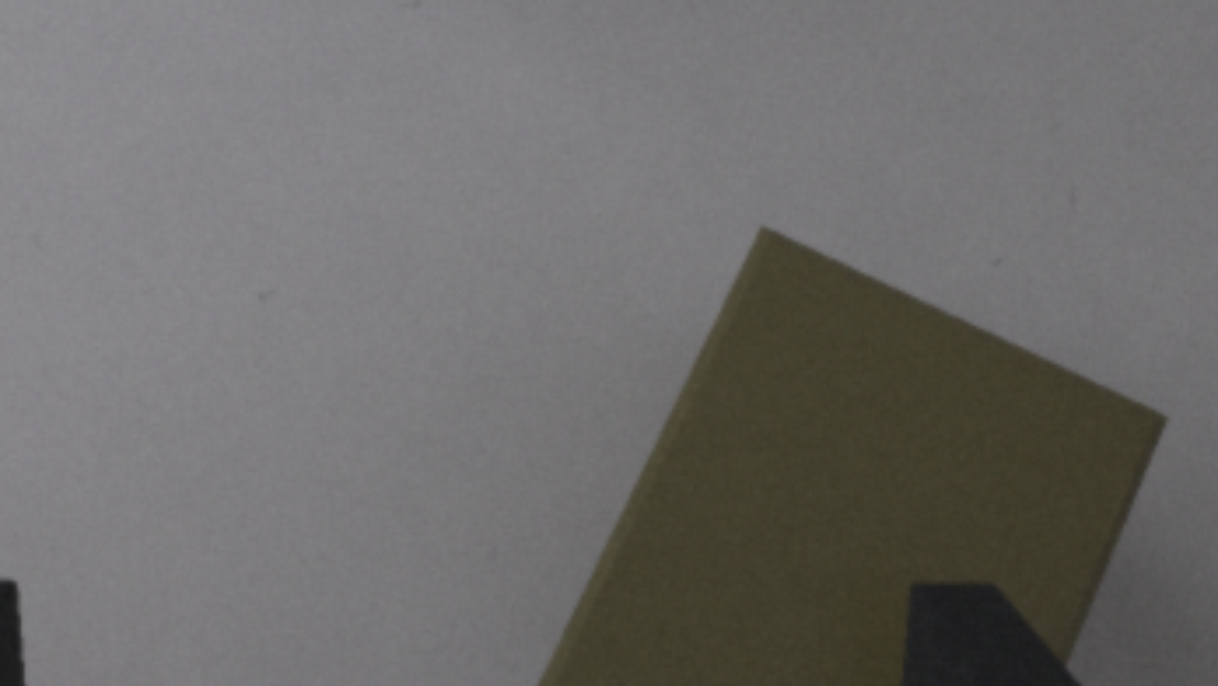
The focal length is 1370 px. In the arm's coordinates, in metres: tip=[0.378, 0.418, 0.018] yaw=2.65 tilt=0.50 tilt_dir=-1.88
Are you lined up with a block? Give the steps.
Block: at (824, 537)
Going straight down, the gripper lands at: (520, 619)
Offset right in the image ≈ 0.035 m
Offset up in the image ≈ 0.011 m
Image right, in the arm's axes = (cos(yaw), sin(yaw)) = (cos(2.65), sin(2.65)) = (-0.882, 0.472)
Image up, in the arm's axes = (-sin(yaw), cos(yaw)) = (-0.472, -0.882)
Move = offset right × image right + offset up × image up = 0.035 × (-0.882, 0.472) + 0.011 × (-0.472, -0.882) = (-0.036, 0.007) m
Goal = tip + move = (0.378, 0.418) + (-0.036, 0.007) = (0.342, 0.425) m
Length of the move = √((-0.036)² + 0.007²) = 0.037 m
Lined up (within 0.02 m)? 0.037 ≥ 0.02, so no
